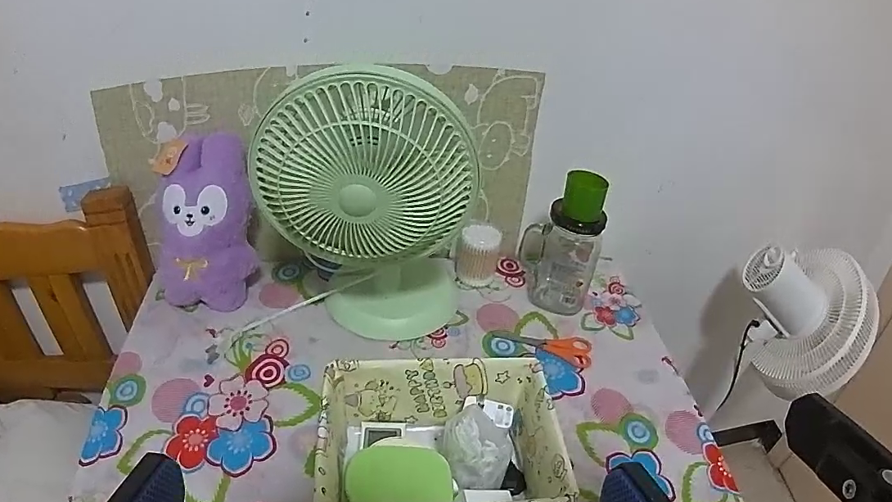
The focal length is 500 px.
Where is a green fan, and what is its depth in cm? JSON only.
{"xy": [362, 164], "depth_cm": 41.4}
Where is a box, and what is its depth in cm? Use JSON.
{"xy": [407, 390], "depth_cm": 46.4}
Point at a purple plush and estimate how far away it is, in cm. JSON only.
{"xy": [208, 260], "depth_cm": 60.2}
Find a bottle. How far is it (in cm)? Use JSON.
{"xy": [562, 256], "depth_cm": 59.6}
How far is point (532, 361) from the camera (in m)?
0.454
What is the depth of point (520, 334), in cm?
62.1
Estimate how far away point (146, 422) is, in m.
0.502
